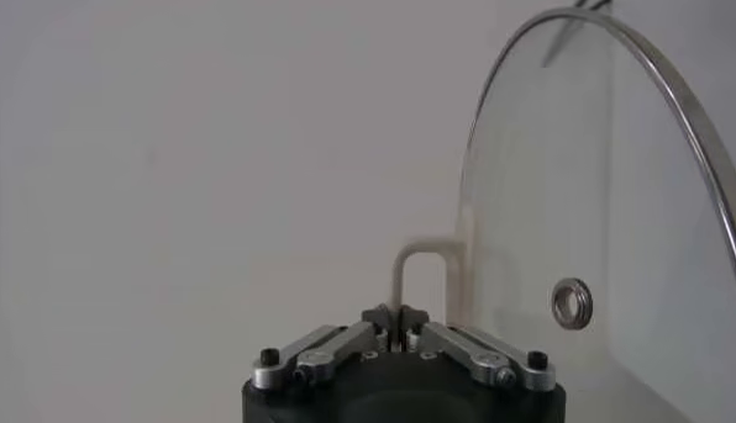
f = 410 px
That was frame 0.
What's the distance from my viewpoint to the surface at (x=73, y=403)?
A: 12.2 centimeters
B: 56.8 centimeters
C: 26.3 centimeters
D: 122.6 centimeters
B
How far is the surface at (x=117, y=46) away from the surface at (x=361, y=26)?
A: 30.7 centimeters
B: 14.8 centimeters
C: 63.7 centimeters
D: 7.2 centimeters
A
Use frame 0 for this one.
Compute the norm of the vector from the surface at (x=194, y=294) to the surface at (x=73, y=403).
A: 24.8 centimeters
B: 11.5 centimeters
A
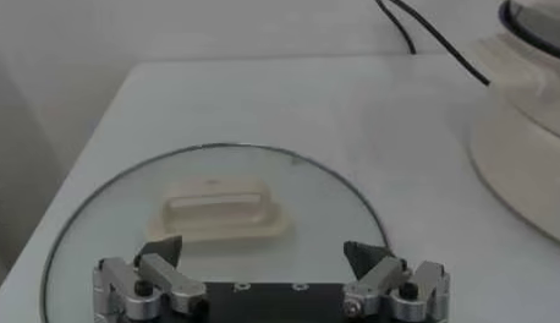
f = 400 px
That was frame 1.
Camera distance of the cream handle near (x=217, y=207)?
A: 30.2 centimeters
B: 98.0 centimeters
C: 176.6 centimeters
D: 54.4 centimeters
A
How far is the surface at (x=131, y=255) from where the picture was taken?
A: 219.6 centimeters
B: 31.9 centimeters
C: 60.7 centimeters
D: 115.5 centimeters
B
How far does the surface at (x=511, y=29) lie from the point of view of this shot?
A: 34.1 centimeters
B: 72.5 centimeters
A
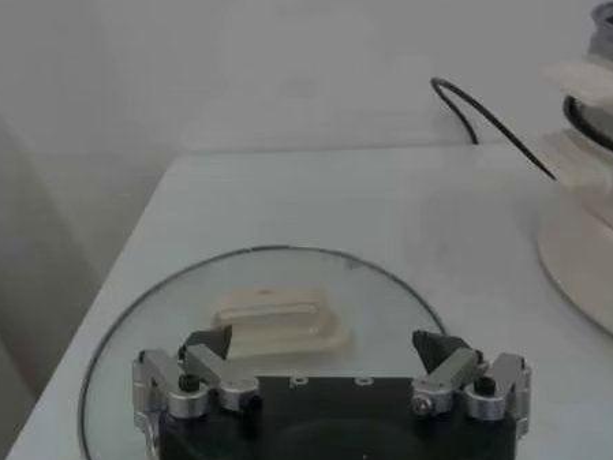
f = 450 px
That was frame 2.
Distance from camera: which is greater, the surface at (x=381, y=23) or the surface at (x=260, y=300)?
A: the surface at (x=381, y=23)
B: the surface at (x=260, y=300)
A
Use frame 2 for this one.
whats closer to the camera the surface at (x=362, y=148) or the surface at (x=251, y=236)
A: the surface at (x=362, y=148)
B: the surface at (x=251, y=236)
B
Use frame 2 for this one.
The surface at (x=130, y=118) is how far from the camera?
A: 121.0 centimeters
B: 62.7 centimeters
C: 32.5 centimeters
B
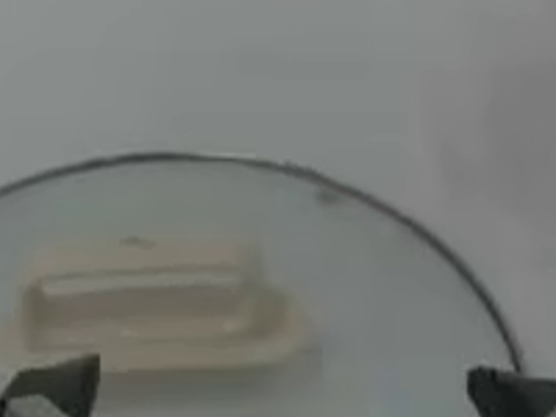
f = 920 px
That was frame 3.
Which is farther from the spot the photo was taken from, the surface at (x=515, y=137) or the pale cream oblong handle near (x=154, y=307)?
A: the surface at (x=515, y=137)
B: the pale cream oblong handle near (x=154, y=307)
A
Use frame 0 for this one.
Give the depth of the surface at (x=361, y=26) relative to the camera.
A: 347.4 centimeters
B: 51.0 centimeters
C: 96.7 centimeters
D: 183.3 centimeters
B
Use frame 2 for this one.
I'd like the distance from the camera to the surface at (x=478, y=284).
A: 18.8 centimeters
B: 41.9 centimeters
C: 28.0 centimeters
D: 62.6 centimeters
B
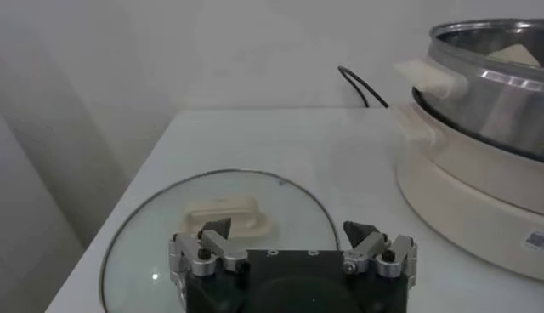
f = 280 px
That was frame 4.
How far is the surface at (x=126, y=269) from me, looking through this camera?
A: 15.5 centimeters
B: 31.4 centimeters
B
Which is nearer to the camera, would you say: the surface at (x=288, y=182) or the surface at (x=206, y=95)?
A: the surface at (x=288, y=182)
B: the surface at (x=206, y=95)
A
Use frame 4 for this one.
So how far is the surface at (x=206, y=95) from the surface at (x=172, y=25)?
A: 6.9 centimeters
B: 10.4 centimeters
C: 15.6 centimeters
C
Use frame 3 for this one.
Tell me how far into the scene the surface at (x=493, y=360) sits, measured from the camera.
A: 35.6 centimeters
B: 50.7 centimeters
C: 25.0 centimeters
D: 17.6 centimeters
A
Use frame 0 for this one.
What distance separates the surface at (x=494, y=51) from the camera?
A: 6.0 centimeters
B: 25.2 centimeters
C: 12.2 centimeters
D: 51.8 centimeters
D
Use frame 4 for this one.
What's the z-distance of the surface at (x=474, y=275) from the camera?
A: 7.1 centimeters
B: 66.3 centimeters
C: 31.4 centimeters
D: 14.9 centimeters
C
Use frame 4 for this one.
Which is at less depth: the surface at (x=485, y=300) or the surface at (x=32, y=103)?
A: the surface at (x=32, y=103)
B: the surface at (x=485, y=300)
B
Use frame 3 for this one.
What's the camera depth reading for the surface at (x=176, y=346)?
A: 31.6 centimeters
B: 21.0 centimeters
A
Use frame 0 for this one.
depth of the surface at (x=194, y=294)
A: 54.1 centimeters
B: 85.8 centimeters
A
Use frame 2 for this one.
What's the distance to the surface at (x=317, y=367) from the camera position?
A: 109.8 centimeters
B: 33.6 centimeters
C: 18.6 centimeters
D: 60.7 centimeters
B
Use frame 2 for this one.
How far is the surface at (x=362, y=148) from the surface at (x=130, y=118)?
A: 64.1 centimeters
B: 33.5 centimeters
B
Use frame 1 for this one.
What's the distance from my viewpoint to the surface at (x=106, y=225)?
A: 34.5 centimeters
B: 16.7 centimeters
A
